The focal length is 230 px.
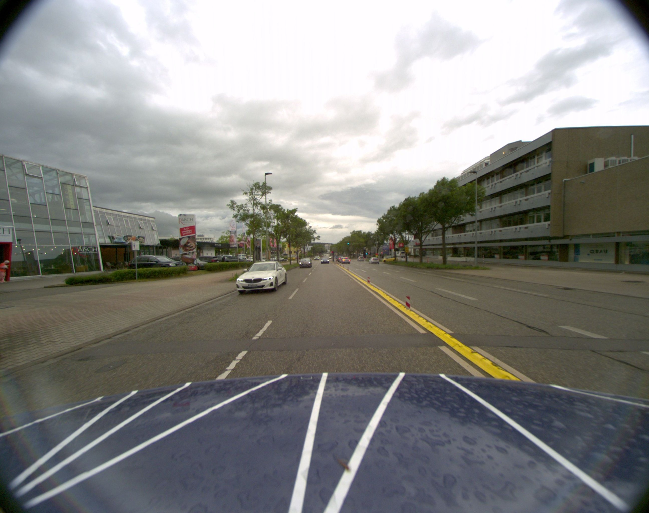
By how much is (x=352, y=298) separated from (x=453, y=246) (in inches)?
2086

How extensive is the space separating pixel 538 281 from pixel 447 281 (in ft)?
17.1

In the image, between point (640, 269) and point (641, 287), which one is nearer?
point (641, 287)

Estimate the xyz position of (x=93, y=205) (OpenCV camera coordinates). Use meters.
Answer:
(-25.33, -5.79, 24.84)

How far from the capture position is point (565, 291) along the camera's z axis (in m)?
11.0

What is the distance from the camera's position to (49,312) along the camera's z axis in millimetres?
7128

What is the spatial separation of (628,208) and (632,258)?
4901mm

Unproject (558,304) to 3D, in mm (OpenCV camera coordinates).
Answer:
(8024, 1572, 7843)

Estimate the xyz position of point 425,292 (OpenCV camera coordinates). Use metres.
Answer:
(4.51, 1.52, 10.31)

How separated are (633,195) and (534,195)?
367 inches

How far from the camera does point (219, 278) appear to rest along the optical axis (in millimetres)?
17990

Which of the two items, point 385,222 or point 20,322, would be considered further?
point 385,222

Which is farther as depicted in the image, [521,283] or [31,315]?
[521,283]

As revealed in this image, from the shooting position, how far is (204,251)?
5002 cm

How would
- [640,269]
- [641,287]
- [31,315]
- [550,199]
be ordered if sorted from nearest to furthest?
[31,315] → [641,287] → [640,269] → [550,199]

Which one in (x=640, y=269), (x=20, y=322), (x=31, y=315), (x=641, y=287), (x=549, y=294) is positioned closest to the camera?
(x=20, y=322)

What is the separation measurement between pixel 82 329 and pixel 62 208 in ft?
87.4

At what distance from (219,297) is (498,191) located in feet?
144

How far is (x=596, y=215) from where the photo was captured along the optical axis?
24.3 meters

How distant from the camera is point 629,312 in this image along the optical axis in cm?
681

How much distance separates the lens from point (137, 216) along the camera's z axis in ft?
114

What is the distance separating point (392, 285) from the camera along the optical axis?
1268cm

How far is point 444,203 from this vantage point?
2926 centimetres
